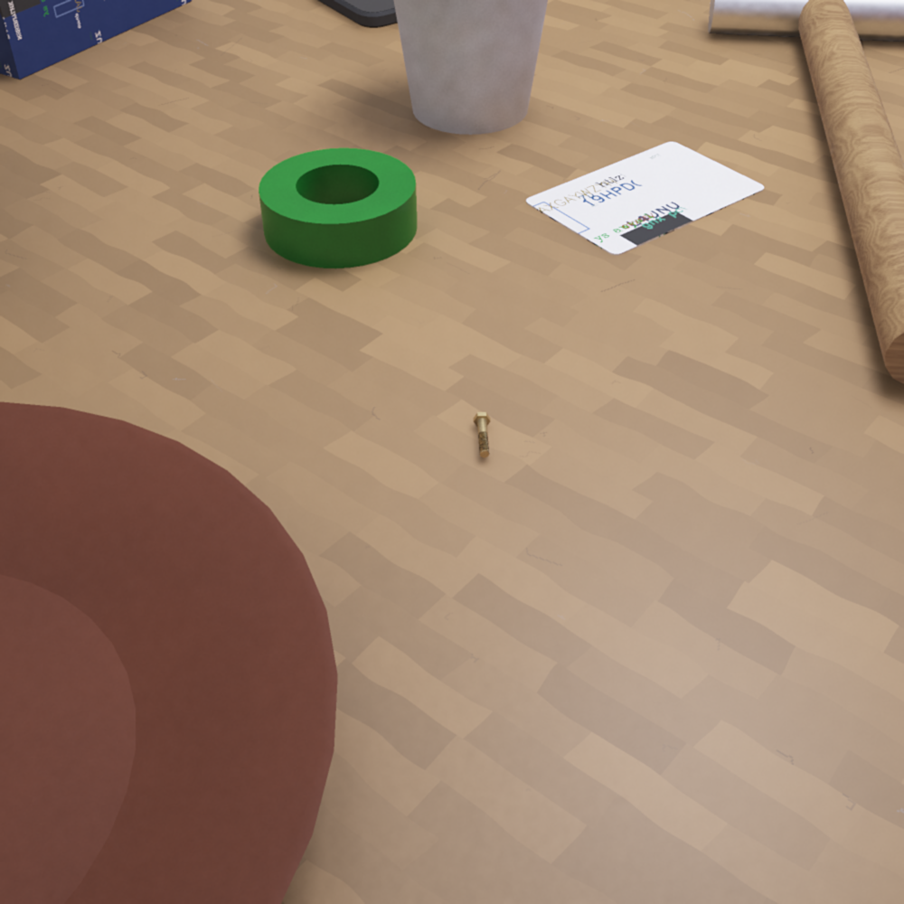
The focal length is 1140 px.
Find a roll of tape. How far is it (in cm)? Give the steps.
Location: (338, 225)
Edge pixels: (261, 210), (416, 206)
Size in pixels = sqrt((416 - 261)^2 + (210 - 206)^2) = 155 px
Real size: about 5.8 cm
Distance from the camera = focal length * real size / size in pixels = 1140 * 5.8 / 155 = 42.7 cm
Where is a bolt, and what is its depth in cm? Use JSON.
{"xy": [483, 434], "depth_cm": 34.8}
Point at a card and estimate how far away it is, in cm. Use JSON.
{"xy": [644, 197], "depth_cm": 46.4}
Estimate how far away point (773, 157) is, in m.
0.49
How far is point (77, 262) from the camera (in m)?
0.43
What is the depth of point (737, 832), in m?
0.25
